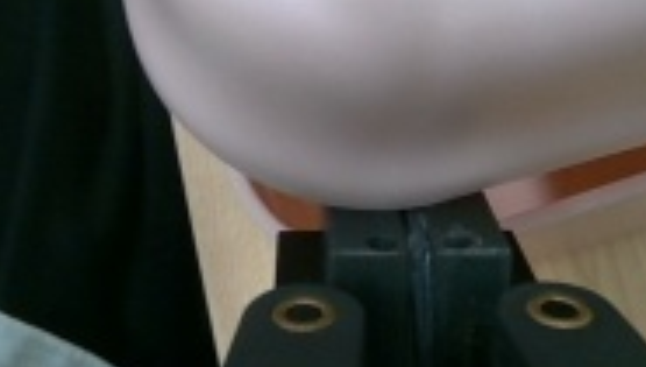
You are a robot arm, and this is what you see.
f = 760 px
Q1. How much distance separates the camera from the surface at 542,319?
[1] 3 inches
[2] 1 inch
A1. 1

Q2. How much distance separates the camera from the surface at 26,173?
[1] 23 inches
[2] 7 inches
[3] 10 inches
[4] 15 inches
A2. 3

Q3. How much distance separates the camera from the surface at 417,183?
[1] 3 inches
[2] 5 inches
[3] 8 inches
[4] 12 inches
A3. 1

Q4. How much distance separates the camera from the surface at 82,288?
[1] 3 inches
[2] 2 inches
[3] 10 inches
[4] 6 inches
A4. 3

